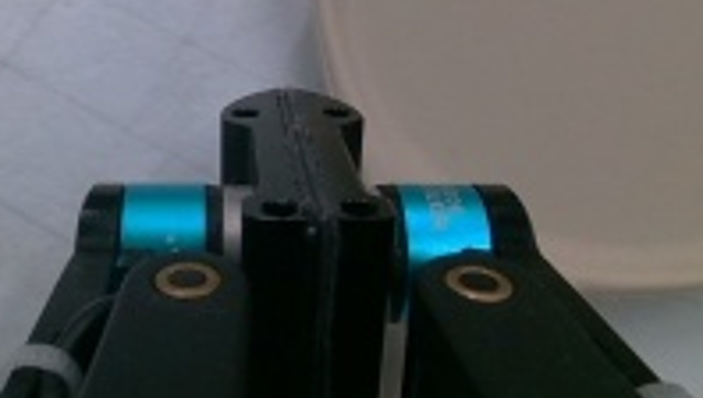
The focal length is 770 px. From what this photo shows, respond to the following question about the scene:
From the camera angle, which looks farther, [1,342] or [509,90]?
[509,90]

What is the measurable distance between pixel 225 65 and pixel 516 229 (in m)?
0.065

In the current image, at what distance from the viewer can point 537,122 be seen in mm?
123

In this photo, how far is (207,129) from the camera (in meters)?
0.122

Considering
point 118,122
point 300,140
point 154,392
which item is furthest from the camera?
point 118,122

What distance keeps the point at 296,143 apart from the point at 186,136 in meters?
0.041

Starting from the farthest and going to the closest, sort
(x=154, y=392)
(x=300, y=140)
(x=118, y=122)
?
(x=118, y=122) > (x=300, y=140) > (x=154, y=392)

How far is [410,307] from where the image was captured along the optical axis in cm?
7.2

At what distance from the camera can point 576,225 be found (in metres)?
0.119

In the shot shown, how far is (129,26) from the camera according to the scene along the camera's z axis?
4.89 inches

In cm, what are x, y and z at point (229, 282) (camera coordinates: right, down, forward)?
(-1.1, 0.7, 6.7)

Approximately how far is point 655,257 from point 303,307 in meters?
0.076

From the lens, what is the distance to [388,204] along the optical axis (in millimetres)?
76

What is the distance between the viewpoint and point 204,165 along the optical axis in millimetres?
119

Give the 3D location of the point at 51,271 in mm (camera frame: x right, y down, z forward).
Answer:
(-43, 11, 107)

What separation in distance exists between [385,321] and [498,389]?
0.018 m

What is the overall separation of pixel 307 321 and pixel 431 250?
1.4 cm

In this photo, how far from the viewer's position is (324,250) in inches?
2.88

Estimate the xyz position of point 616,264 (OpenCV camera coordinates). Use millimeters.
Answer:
(39, 9, 127)

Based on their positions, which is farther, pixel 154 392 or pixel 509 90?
pixel 509 90

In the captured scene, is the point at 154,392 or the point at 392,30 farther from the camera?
the point at 392,30

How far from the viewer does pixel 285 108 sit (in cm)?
9.1
